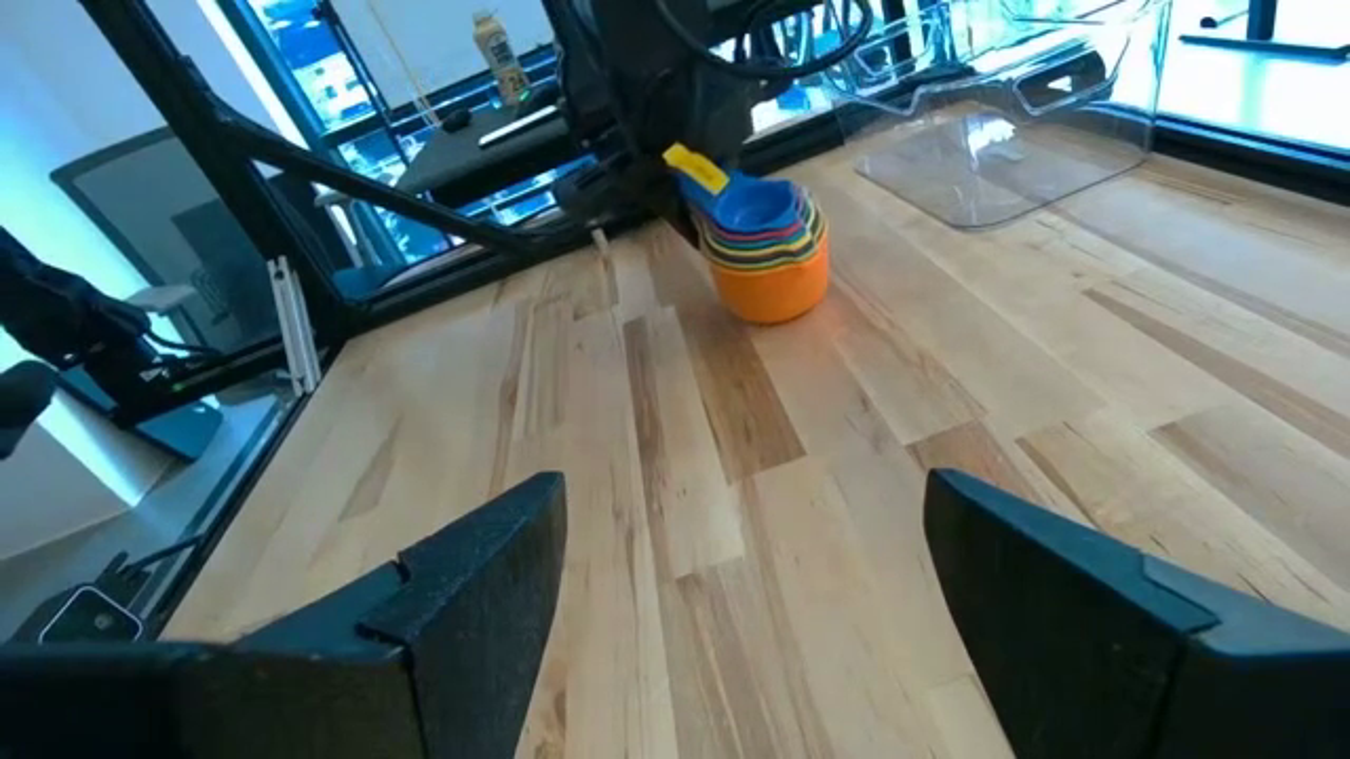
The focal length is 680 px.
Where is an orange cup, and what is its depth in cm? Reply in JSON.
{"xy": [775, 294], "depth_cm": 44.9}
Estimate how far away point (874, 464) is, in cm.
33.1
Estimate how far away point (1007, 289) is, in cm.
41.1
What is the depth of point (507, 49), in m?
1.20
